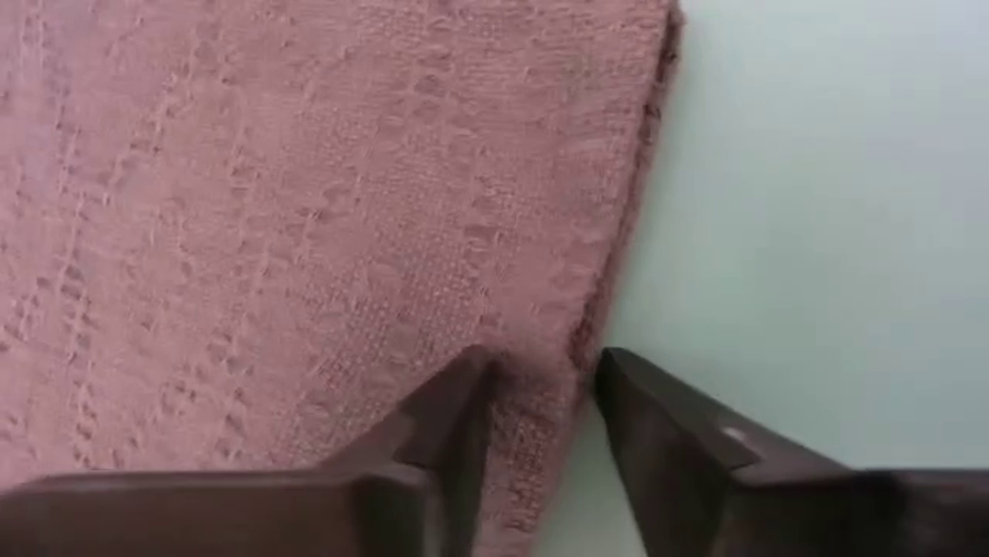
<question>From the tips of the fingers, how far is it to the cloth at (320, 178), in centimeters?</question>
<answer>7.0</answer>
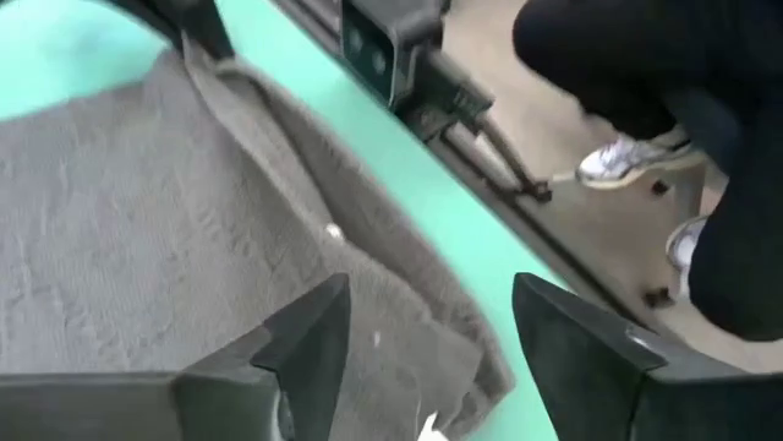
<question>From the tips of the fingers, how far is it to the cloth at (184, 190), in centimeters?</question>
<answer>14.4</answer>
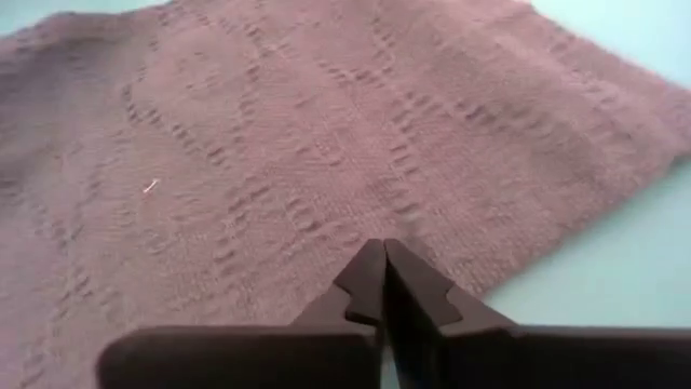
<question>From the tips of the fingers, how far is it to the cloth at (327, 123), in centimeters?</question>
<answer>8.2</answer>
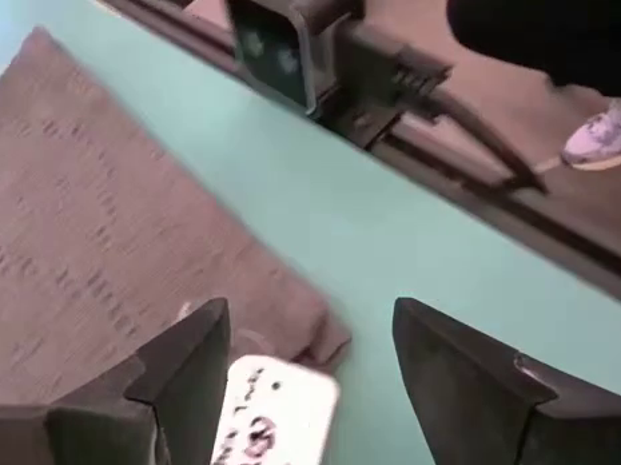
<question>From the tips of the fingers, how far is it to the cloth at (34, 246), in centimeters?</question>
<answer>13.7</answer>
